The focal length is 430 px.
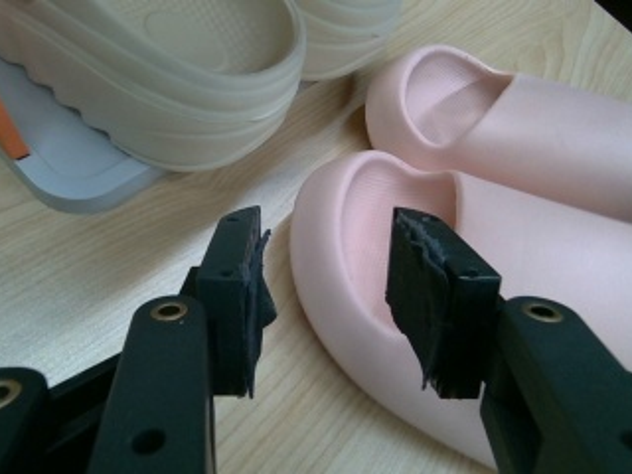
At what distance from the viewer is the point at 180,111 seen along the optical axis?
0.498 ft

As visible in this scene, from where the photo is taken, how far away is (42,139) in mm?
169

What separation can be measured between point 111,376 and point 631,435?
73mm

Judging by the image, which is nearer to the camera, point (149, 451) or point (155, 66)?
point (149, 451)

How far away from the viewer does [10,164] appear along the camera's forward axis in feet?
0.54

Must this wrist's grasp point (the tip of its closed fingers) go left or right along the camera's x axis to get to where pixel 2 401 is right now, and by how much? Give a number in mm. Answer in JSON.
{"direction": "left", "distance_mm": 44}

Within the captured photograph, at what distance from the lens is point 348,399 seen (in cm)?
18.1

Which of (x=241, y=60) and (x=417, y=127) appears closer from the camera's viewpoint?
(x=241, y=60)

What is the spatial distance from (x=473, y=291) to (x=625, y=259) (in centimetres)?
12.1

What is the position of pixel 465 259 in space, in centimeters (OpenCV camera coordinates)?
(2.8, 0.4, 8.4)

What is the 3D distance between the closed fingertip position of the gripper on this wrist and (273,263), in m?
0.09

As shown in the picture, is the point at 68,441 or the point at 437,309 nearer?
the point at 68,441

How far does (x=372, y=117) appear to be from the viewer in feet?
0.74

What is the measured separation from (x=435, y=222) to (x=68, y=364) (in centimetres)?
13.5

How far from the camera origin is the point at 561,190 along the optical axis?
20.3 centimetres

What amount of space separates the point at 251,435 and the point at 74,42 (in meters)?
0.16

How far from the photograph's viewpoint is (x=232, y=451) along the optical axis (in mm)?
156

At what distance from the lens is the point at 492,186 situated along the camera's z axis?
183 millimetres

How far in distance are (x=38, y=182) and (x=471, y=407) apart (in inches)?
7.21

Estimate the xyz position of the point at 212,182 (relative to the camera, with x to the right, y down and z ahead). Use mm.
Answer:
(-50, -26, 202)

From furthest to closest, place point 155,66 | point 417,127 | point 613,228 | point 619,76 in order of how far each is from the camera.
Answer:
point 619,76, point 417,127, point 613,228, point 155,66

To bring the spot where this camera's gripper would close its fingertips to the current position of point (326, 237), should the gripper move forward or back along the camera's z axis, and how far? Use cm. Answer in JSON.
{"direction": "forward", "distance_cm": 6.0}

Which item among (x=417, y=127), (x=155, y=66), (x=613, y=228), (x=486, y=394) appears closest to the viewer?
(x=486, y=394)

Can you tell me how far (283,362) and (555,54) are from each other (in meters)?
0.36

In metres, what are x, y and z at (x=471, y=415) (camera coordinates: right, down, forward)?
(0.055, 0.064, 0.157)

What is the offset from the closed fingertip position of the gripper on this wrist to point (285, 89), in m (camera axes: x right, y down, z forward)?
(-0.014, -0.060, 0.057)

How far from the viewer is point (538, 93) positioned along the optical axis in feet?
0.72
